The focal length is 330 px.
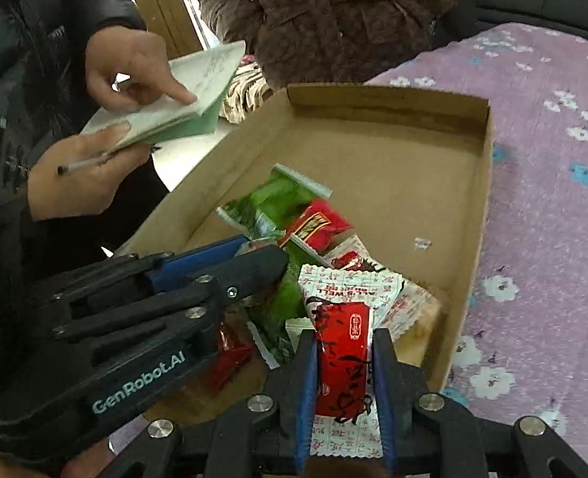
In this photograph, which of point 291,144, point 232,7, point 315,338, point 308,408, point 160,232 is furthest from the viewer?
point 232,7

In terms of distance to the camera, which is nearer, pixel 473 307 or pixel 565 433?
pixel 565 433

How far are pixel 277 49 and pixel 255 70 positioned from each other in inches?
58.69

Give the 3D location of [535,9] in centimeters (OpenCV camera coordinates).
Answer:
(94.0, -99.3, 83.9)

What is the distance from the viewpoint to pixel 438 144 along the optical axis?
0.822ft

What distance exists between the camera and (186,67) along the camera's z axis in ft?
1.112

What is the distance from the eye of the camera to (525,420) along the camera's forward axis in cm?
5.5

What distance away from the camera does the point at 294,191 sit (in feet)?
0.689

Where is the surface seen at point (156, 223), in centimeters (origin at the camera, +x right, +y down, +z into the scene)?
(-10.3, -1.2, 23.0)

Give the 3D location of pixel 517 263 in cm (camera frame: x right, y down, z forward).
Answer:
(13.2, 1.4, 16.3)

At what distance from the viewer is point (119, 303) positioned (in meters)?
0.144

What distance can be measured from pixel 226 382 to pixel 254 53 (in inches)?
24.38

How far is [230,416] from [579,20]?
61.88 inches

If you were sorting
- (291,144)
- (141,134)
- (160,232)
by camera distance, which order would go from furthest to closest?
(291,144), (141,134), (160,232)

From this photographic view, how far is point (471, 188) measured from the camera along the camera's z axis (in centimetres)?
20.6

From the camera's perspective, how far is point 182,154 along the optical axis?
7.592 ft

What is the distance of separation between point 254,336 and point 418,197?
5.70 inches

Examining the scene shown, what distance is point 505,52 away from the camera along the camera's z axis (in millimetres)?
363

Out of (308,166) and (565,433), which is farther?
(308,166)

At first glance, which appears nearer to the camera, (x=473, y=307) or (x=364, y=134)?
(x=473, y=307)

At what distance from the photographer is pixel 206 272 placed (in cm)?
13.3

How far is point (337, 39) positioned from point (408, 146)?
386 millimetres

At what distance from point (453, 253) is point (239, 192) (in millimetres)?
177
